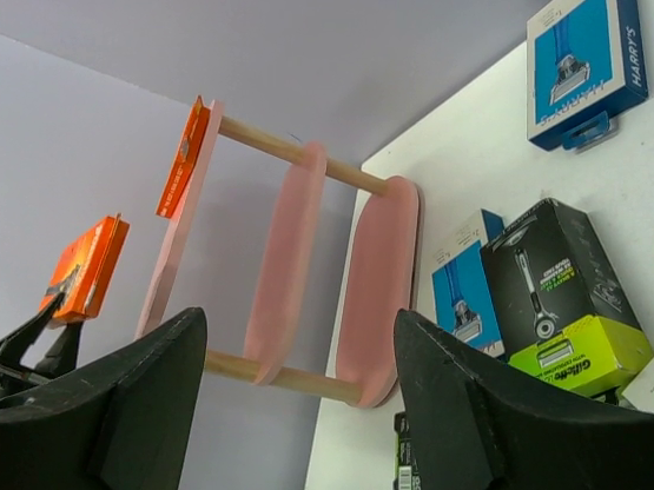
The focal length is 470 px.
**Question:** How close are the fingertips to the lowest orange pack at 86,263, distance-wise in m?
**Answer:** around 0.353m

